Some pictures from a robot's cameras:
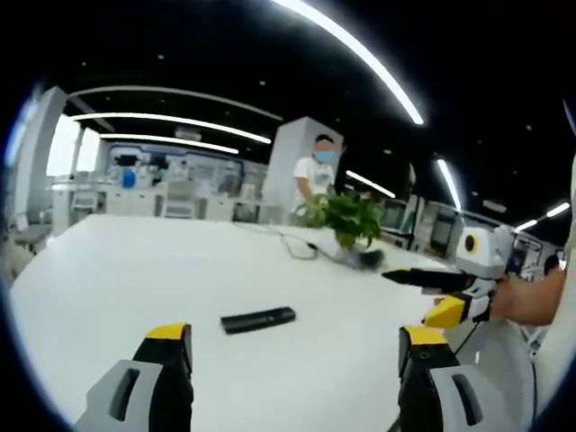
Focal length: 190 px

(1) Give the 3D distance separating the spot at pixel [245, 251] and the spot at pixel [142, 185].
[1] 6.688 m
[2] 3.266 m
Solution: 2
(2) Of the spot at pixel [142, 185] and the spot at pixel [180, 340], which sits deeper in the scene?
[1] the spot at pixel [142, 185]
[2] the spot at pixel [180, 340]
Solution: 1
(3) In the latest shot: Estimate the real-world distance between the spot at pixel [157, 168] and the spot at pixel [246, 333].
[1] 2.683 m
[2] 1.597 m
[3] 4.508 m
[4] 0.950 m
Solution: 3
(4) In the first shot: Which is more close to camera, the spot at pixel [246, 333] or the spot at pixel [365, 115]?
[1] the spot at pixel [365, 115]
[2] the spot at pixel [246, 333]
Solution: 2
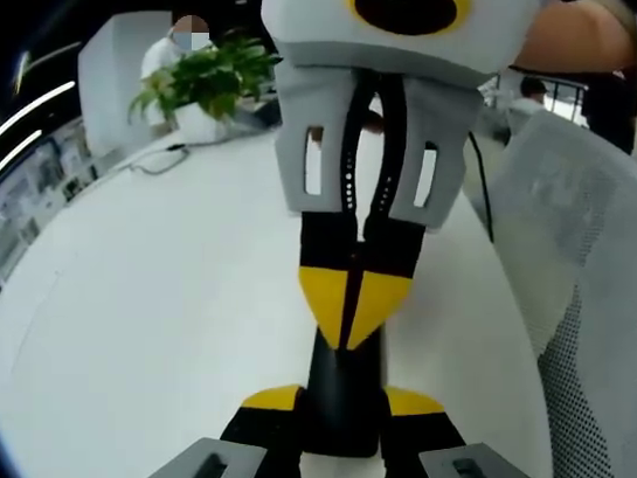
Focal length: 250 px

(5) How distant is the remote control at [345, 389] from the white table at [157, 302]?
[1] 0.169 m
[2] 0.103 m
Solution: 1
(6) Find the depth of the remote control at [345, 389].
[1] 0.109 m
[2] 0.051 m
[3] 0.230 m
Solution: 1
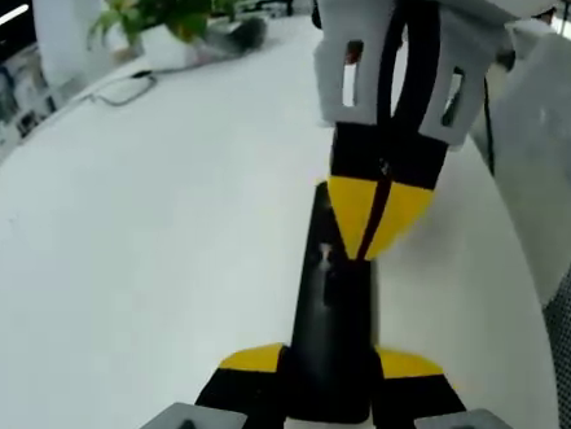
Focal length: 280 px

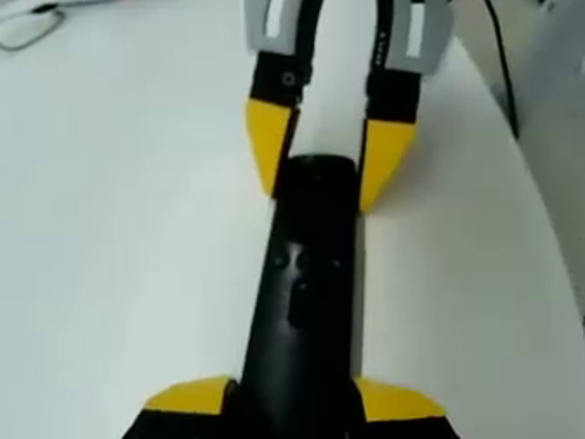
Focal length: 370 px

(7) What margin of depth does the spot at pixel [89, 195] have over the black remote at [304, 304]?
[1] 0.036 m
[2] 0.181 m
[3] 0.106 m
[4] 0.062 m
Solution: 4
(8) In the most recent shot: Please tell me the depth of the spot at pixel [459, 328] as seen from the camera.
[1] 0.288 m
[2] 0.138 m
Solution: 2
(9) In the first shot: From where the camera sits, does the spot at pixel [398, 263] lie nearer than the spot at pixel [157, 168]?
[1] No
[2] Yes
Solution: 2
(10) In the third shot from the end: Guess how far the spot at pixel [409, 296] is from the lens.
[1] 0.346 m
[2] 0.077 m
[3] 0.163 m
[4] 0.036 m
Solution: 3
